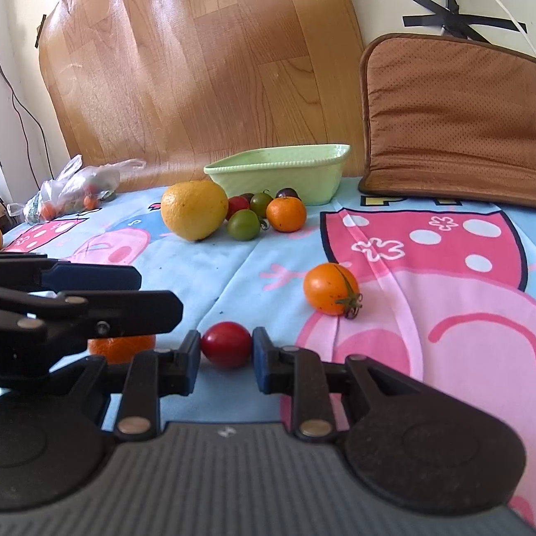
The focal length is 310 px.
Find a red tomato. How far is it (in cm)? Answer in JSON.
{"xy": [226, 344], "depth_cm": 13.4}
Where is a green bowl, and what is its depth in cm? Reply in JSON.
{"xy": [282, 175], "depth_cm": 31.3}
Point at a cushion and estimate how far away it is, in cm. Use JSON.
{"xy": [459, 119], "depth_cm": 31.5}
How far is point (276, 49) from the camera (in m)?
0.39
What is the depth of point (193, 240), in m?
0.29
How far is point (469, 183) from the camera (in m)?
0.28
